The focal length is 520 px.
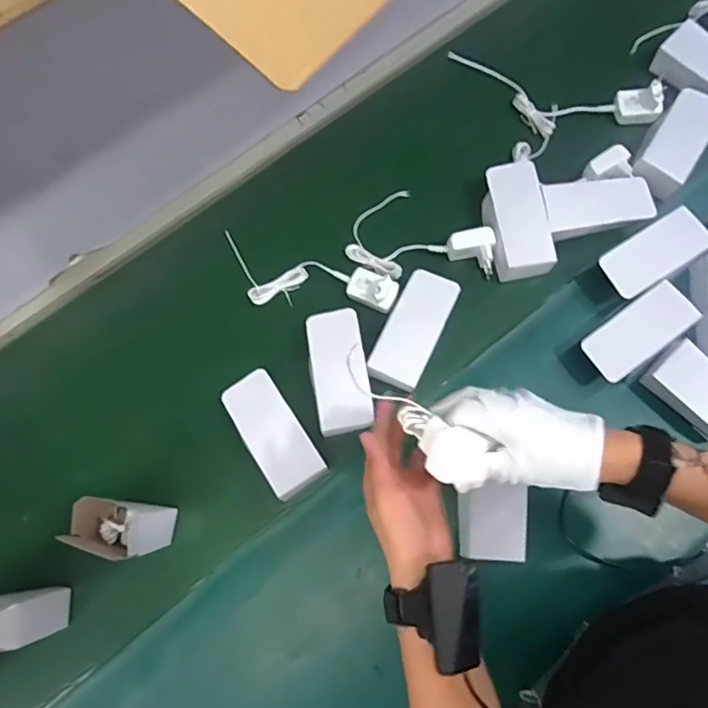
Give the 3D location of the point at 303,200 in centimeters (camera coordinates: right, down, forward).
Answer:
(-7.1, -22.3, 78.6)

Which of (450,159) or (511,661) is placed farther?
(450,159)

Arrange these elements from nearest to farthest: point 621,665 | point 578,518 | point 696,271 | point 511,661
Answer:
1. point 621,665
2. point 511,661
3. point 578,518
4. point 696,271

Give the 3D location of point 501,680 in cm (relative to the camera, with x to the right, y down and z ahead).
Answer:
(15.6, 34.7, 51.9)

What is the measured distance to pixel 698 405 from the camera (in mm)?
578

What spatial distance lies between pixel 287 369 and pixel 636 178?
1.825 ft

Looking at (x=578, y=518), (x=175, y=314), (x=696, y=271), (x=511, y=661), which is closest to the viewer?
(x=511, y=661)

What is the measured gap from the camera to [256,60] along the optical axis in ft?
0.811

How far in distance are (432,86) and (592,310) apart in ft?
1.253

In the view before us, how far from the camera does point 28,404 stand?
2.316 ft

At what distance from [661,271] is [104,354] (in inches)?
30.47

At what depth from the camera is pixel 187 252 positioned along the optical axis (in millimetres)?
791

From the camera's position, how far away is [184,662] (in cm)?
59.6

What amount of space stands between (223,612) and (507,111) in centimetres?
75.7

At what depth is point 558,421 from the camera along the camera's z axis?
37.6 centimetres

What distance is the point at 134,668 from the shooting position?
59.0 cm

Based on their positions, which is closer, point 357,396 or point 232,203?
point 357,396

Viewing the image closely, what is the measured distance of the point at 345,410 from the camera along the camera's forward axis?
607 millimetres

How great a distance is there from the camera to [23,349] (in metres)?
0.710

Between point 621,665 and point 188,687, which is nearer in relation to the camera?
point 621,665

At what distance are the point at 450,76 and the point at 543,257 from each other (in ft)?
1.005

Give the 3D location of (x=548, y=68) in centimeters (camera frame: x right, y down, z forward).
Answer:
(29.3, -42.6, 78.6)

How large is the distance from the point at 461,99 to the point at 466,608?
0.676 m
